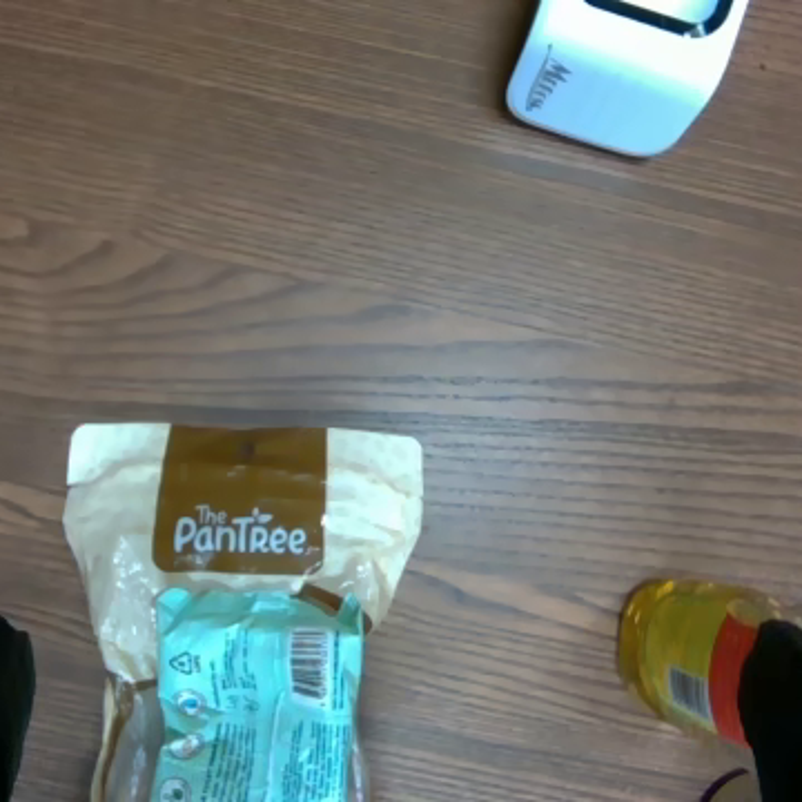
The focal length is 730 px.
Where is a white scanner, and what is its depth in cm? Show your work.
Position in the image: (620, 67)
Edges: (513, 77), (720, 77)
Span in pixels = 720 − 513 = 207 px
Actual span ≈ 9.2 cm
Distance = focal length × actual span / span in pixels = 730 × 9.2 / 207 = 32.4 cm
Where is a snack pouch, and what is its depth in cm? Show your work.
Position in the image: (243, 526)
Edges: (90, 612), (386, 612)
Span in pixels = 386 − 90 = 296 px
Actual span ≈ 12.2 cm
Distance = focal length × actual span / span in pixels = 730 × 12.2 / 296 = 30.1 cm
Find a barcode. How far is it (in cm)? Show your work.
Position in the image: (308, 638)
Edges: (310, 629), (310, 702)
Span in pixels = 702 − 629 = 73 px
Actual span ≈ 2.7 cm
Distance = focal length × actual span / span in pixels = 730 × 2.7 / 73 = 27.0 cm
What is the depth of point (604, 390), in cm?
35.9
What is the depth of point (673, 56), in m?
0.318
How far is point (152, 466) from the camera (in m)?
0.309
